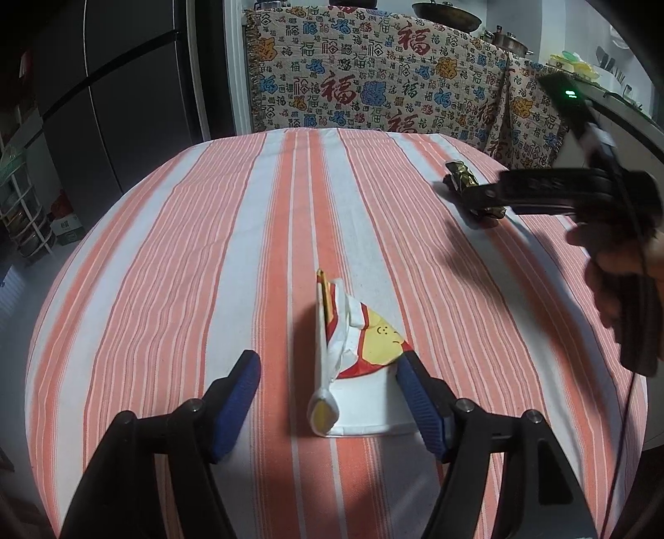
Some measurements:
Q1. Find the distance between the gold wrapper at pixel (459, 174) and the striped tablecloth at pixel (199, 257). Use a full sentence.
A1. The distance of the gold wrapper at pixel (459, 174) from the striped tablecloth at pixel (199, 257) is about 25 cm.

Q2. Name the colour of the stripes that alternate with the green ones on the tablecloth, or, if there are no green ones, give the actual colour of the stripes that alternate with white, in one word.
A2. Orange

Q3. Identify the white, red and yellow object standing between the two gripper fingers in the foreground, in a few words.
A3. A snack packet

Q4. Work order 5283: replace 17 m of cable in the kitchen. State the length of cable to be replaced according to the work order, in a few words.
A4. 17 m of cable

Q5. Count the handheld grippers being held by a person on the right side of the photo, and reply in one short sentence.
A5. There is one handheld gripper on the right.

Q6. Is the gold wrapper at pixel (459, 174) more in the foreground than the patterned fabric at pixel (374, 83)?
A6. Yes.

